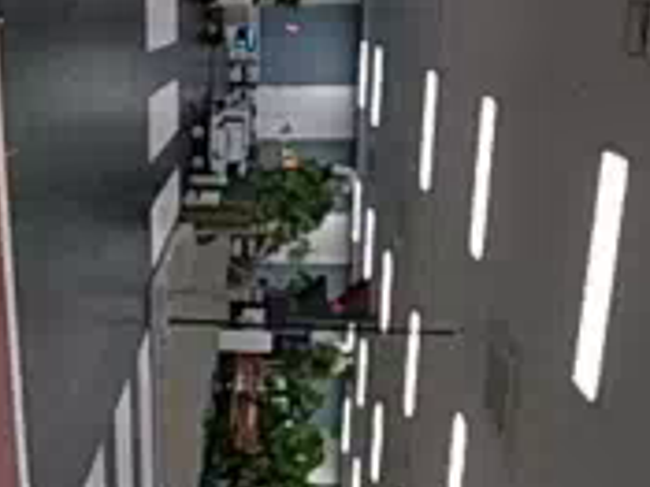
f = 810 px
Input: For my depth test, please say which of pixel [105, 429] and pixel [455, 143] is the farther object.
Output: Pixel [455, 143].
Input: Would you say pixel [429, 206] lies more than 11 m from where the camera is? Reply YES or NO.
Output: NO.
Input: Give me the depth of pixel [150, 98].
Output: Around 6.58 m.
Input: Which has the lower depth value, pixel [622, 366] or pixel [232, 50]?
Output: Pixel [622, 366].
Input: How far back from the lens is pixel [50, 139]?
Output: Around 3.79 m.
Input: How far would I have to move to get from pixel [429, 206] to pixel [232, 50] in a straight line?
Output: Around 4.13 m.
